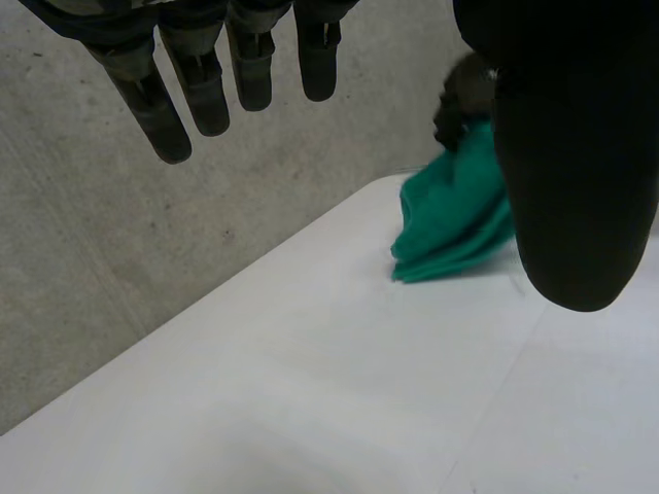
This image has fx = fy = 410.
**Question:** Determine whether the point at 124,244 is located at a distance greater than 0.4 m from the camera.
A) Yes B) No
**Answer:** A)

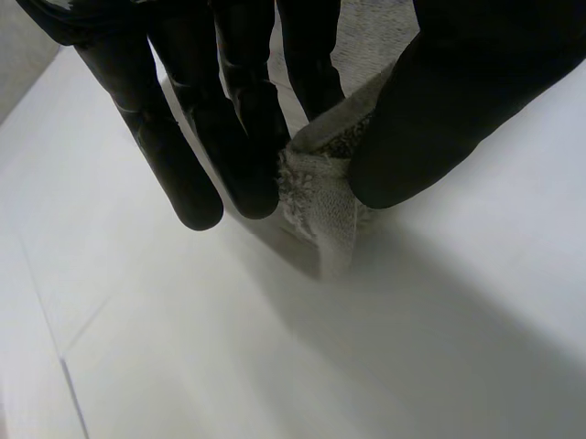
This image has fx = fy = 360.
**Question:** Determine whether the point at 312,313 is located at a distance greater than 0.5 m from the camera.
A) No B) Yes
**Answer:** A)

